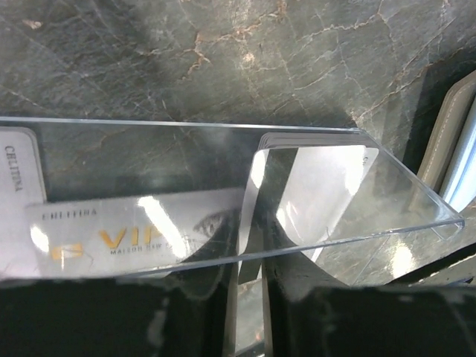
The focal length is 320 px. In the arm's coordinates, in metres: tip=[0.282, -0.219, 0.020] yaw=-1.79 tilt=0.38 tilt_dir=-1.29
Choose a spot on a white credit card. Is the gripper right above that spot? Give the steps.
White credit card: pixel (111, 236)
Going straight down, the gripper lands at: (241, 199)
Gap right in the picture ~ -0.060 m
Gap up in the picture ~ 0.005 m, after correcting for the viewing angle (in raw pixels, the point is below the landing spot)
Picture right, in the arm's axes = (cos(yaw), sin(yaw)) = (cos(-1.79), sin(-1.79)) = (-0.217, -0.976)
Picture up, in the arm's axes = (-sin(yaw), cos(yaw)) = (0.976, -0.217)
Move = gap right * picture right + gap up * picture up = -0.060 * (-0.217, -0.976) + 0.005 * (0.976, -0.217) = (0.018, 0.057) m
Target = tip + move = (0.282, -0.219) + (0.018, 0.057) = (0.300, -0.162) m
Length of the move = sqrt(0.018**2 + 0.057**2) = 0.060 m
Lined up (within 0.02 m)? 0.060 >= 0.02, so no
